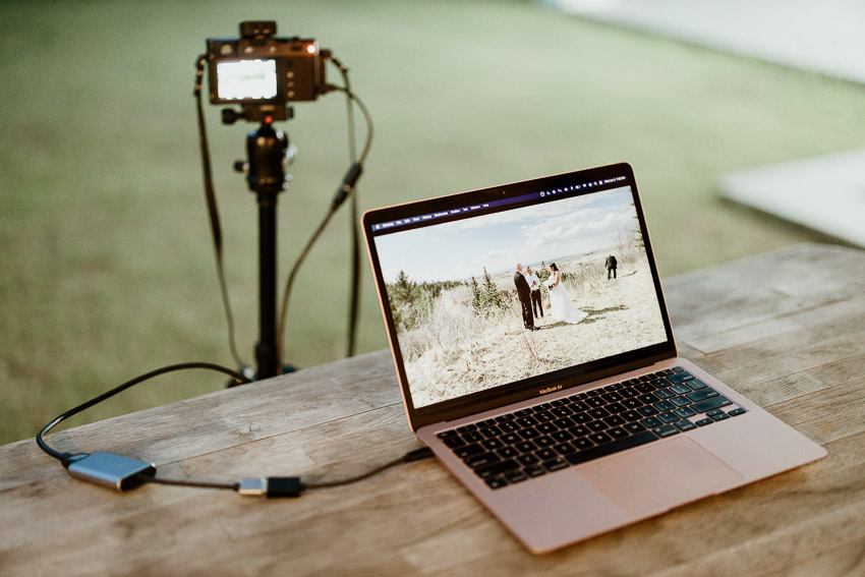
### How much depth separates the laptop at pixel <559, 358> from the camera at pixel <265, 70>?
19.4 cm

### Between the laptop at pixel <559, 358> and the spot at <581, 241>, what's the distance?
11.7 cm

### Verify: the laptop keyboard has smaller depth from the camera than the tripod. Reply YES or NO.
YES

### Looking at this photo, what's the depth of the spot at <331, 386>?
114.9 cm

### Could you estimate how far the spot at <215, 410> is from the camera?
110.3 cm

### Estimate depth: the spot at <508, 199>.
111.2 cm

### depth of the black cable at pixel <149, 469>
99.8 cm

